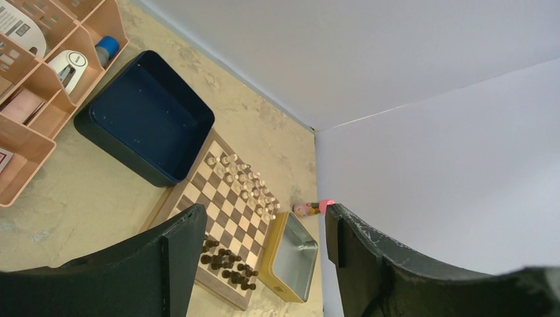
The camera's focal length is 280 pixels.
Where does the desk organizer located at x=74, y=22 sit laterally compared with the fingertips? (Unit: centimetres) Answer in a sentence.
It's 27.1 cm left.
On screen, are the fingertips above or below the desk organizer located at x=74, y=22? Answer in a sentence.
The fingertips appear below the desk organizer located at x=74, y=22 in the camera image.
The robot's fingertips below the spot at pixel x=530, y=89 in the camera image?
Yes.
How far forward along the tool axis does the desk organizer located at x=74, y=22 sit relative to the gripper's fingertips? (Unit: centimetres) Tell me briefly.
30.8 cm forward.
